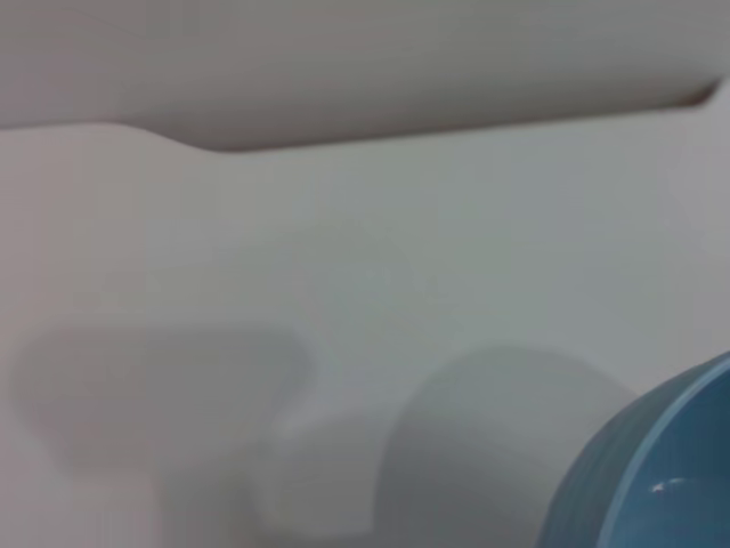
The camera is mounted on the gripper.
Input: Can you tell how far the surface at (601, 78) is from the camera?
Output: 40.4 cm
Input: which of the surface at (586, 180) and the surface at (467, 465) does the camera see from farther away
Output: the surface at (586, 180)
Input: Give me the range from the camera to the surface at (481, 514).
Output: 25.6 cm
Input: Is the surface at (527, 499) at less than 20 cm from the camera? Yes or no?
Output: no
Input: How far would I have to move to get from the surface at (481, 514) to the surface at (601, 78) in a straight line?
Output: 26.8 cm
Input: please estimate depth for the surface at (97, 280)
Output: 26.5 cm
